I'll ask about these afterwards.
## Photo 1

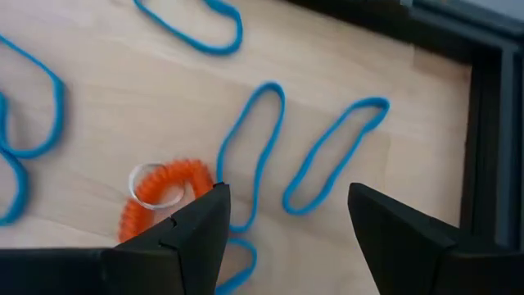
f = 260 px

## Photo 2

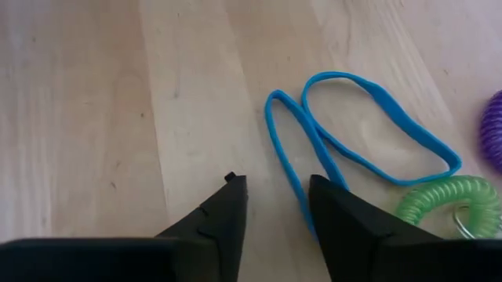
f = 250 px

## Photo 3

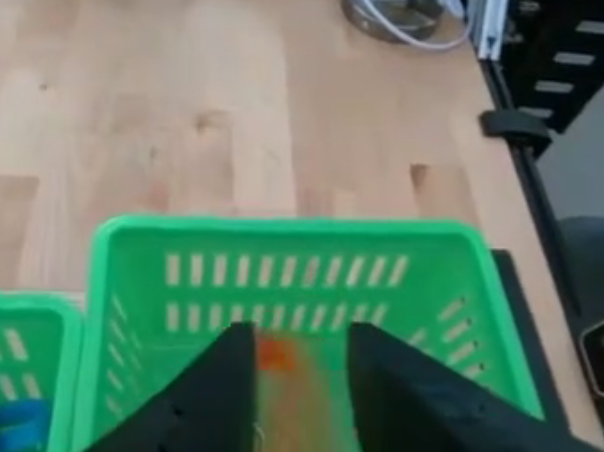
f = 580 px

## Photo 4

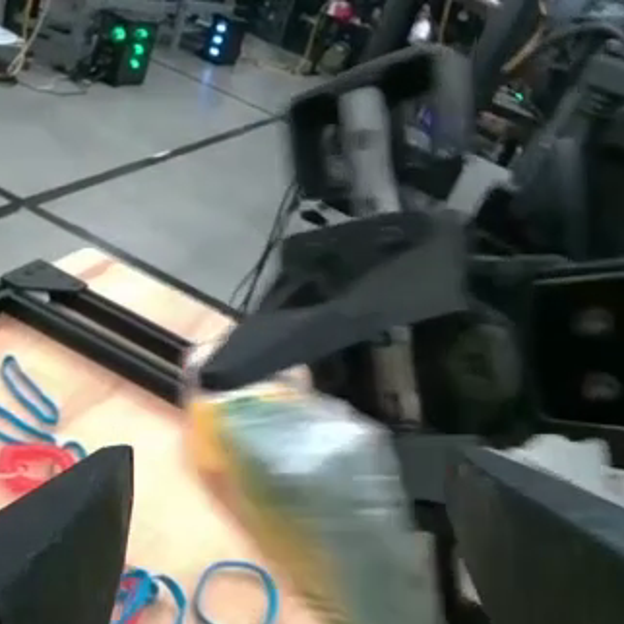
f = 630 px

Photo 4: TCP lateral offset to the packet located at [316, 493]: 5 mm right
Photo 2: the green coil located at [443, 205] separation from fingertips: 66 mm
